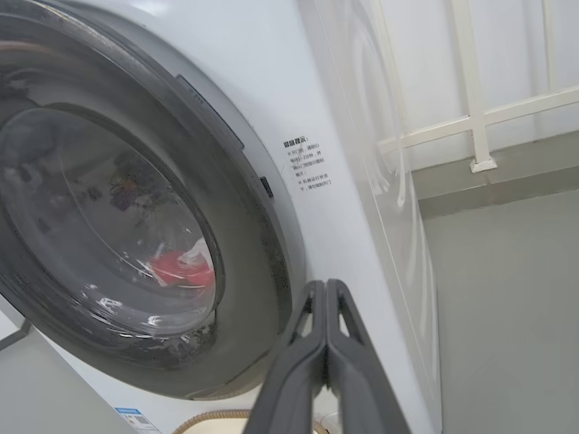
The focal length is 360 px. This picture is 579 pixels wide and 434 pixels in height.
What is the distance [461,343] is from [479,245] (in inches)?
14.06

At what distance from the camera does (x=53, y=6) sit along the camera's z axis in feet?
0.88

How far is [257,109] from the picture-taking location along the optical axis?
30.4 cm

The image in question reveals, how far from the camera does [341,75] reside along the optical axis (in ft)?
1.05

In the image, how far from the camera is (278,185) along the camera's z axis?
1.034 ft

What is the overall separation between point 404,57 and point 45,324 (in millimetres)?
1127

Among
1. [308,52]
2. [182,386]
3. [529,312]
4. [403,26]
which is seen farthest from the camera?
[403,26]

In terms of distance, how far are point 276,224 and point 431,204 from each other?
939mm

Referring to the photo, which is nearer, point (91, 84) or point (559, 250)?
point (91, 84)

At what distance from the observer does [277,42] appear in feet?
0.91

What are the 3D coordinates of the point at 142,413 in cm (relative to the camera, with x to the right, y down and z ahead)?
(-28.1, 37.3, 64.0)

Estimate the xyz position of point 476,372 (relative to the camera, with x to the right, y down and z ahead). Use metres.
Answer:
(0.333, 0.276, 0.574)

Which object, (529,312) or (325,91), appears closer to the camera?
(325,91)

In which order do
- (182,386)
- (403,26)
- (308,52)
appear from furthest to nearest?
(403,26)
(182,386)
(308,52)

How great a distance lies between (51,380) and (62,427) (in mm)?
316

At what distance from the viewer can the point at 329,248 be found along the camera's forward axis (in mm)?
342

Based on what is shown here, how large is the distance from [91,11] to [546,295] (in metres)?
0.83

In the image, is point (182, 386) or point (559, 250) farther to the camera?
point (559, 250)

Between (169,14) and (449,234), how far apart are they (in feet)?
3.05

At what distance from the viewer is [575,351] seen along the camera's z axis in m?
0.53

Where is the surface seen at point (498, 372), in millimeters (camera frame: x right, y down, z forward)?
(364, 269, 557)

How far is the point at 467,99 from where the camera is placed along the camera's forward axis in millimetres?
1076

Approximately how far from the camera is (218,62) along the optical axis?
297mm
